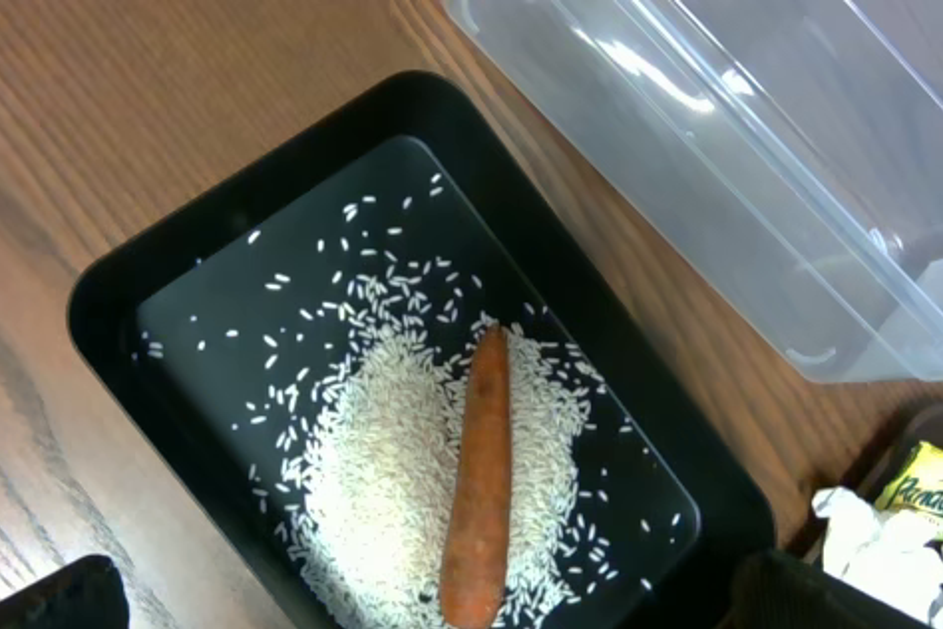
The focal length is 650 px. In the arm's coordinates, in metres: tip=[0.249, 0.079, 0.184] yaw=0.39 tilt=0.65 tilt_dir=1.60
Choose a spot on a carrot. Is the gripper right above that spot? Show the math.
Carrot: pixel (472, 578)
Going straight down, the gripper lands at: (310, 499)
Offset right in the picture ~ 0.063 m
Offset up in the picture ~ -0.030 m
Picture right, in the arm's axes = (cos(yaw), sin(yaw)) = (cos(0.39), sin(0.39)) = (0.925, 0.380)
Picture up, in the arm's axes = (-sin(yaw), cos(yaw)) = (-0.380, 0.925)
Move = offset right * picture right + offset up * picture up = 0.063 * (0.925, 0.380) + (-0.030) * (-0.380, 0.925) = (0.070, -0.004) m
New position = tip + move = (0.249, 0.079) + (0.070, -0.004) = (0.319, 0.075) m
Length of the move = sqrt(0.070**2 + (-0.004)**2) = 0.070 m
Lined up (within 0.02 m)? 0.070 >= 0.02, so no
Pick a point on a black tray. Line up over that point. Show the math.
Black tray: pixel (410, 132)
Going straight down, the gripper lands at: (310, 499)
Offset right in the picture ~ 0.040 m
Offset up in the picture ~ 0.168 m
Picture right, in the arm's axes = (cos(yaw), sin(yaw)) = (cos(0.39), sin(0.39)) = (0.925, 0.380)
Picture up, in the arm's axes = (-sin(yaw), cos(yaw)) = (-0.380, 0.925)
Move = offset right * picture right + offset up * picture up = 0.040 * (0.925, 0.380) + 0.168 * (-0.380, 0.925) = (-0.027, 0.171) m
New position = tip + move = (0.249, 0.079) + (-0.027, 0.171) = (0.222, 0.250) m
Length of the move = sqrt((-0.027)**2 + 0.171**2) = 0.173 m
Lined up before the move (within 0.02 m)? 0.173 >= 0.02, so no
